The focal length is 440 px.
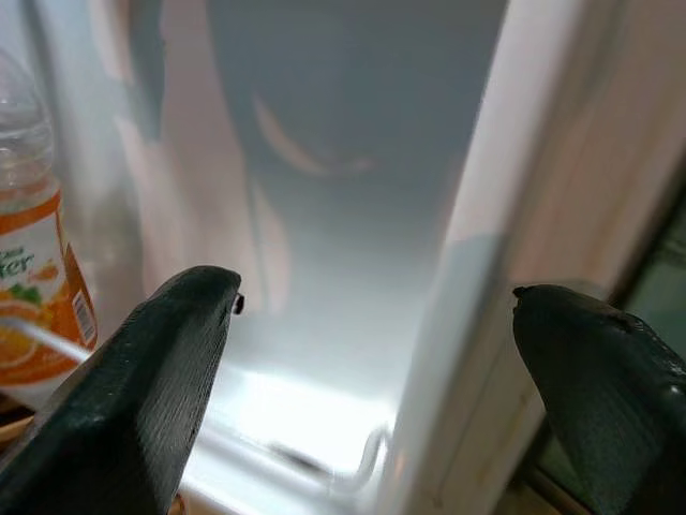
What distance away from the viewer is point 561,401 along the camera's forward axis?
8.3cm

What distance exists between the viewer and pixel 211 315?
0.274ft

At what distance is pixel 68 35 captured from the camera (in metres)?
0.20

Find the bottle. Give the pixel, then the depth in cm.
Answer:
[32, 258], 21.1 cm

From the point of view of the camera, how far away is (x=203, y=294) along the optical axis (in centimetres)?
8.4

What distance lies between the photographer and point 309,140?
0.19 meters

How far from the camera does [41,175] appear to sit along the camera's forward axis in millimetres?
211

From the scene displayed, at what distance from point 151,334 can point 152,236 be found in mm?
193

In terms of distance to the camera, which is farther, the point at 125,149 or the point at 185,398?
the point at 125,149

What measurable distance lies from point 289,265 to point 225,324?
12.1cm

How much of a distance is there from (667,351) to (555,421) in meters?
0.03

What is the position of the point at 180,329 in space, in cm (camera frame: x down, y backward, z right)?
(1.2, -7.0, -2.6)

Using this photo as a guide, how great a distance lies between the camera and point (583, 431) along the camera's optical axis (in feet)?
0.25

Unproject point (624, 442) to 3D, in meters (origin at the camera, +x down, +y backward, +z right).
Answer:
(0.029, -0.066, 0.043)

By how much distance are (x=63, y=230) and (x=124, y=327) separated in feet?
0.65

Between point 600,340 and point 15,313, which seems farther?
point 15,313

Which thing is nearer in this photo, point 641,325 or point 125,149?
point 641,325

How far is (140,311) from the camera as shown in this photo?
0.07m
